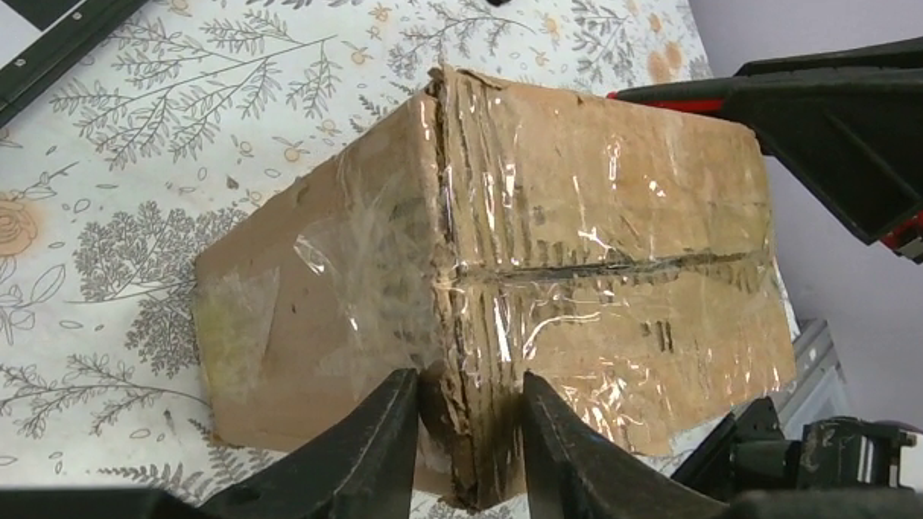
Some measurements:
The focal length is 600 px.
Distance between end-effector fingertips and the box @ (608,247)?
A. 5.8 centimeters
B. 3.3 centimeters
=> A. 5.8 centimeters
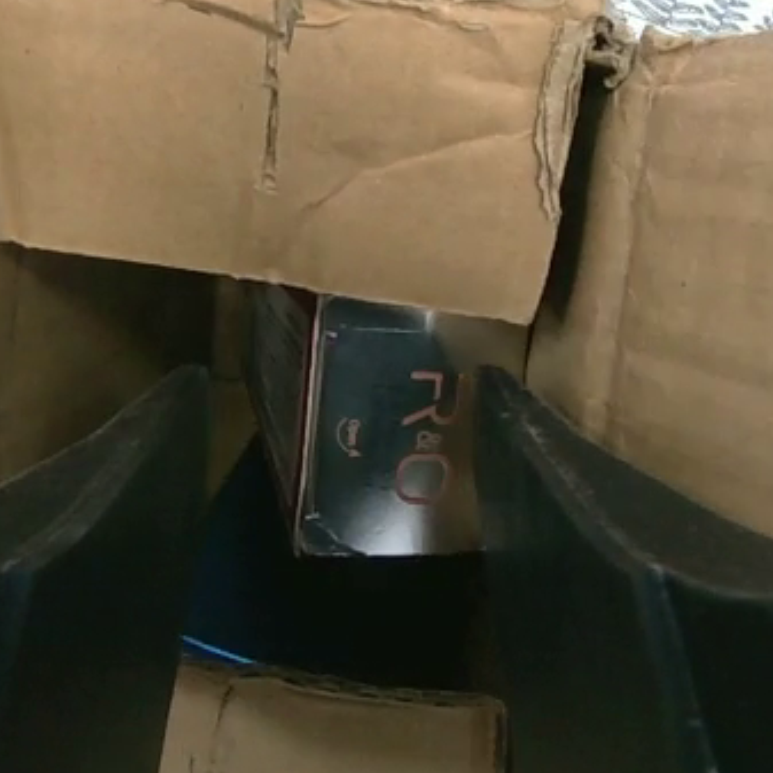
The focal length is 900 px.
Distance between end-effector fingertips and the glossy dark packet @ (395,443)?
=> 1.3 centimeters.
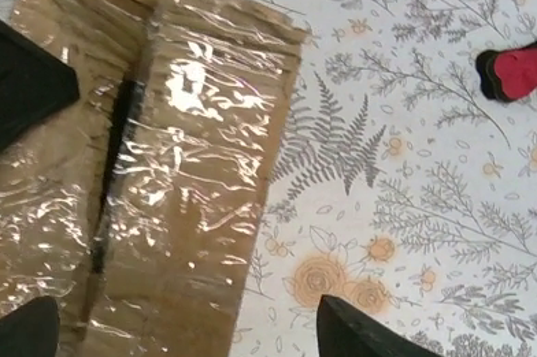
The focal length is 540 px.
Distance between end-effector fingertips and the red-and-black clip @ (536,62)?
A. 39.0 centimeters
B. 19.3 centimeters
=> A. 39.0 centimeters
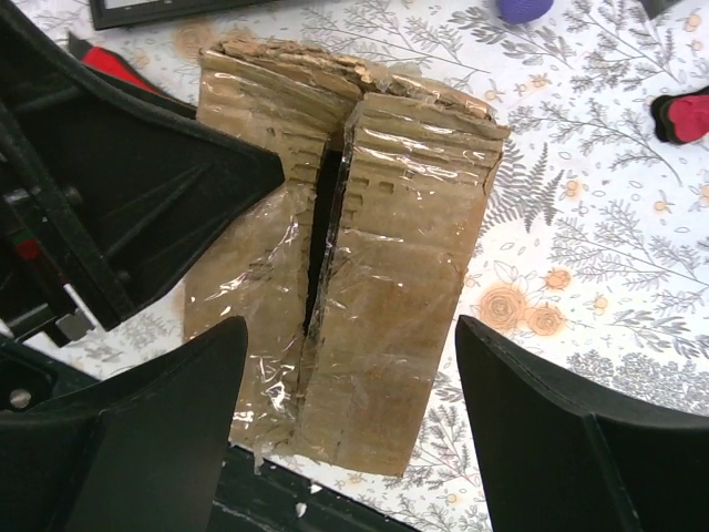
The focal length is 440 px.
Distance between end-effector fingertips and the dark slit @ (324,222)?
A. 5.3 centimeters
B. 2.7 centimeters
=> A. 5.3 centimeters
